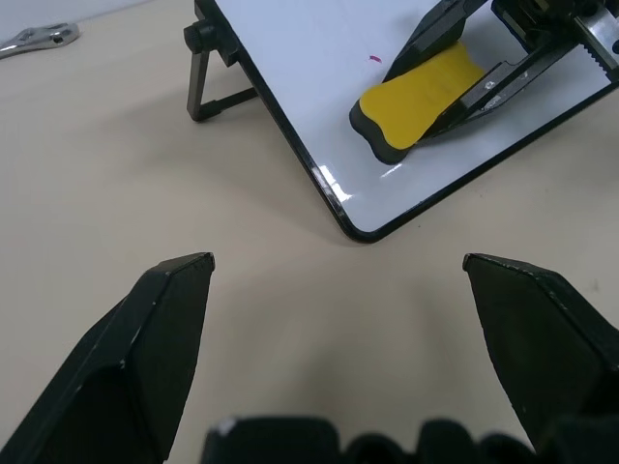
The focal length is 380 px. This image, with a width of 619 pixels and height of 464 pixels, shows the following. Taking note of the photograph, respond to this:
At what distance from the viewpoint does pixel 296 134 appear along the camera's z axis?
0.173 metres

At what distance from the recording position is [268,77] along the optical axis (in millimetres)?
173

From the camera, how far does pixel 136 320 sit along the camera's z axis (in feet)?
0.209

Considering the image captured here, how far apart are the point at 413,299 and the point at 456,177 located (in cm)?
7.4

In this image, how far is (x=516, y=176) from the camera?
0.188m

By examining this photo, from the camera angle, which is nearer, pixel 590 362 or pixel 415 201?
pixel 590 362

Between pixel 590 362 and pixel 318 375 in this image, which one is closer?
pixel 590 362

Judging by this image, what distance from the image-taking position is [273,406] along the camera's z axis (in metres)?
0.122

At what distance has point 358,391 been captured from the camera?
0.409ft

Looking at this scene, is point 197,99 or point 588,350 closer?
point 588,350

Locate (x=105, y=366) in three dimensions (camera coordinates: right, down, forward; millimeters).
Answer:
(-31, 20, 57)

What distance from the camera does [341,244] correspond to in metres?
0.173

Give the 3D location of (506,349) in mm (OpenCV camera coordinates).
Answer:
(43, 25, 83)

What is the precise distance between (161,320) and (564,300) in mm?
73

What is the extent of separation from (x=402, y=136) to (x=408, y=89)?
2.4 centimetres

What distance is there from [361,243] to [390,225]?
0.051 feet

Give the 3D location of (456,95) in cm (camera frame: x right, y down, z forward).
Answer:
(6.8, -6.5, 17.6)

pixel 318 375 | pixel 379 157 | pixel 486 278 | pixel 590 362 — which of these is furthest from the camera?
pixel 379 157

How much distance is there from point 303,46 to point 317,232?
0.291ft

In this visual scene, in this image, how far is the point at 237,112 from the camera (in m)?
0.259

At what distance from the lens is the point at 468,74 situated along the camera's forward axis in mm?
179

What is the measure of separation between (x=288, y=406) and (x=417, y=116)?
0.437ft

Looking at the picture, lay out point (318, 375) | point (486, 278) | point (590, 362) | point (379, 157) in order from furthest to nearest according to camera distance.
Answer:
point (379, 157) → point (318, 375) → point (486, 278) → point (590, 362)
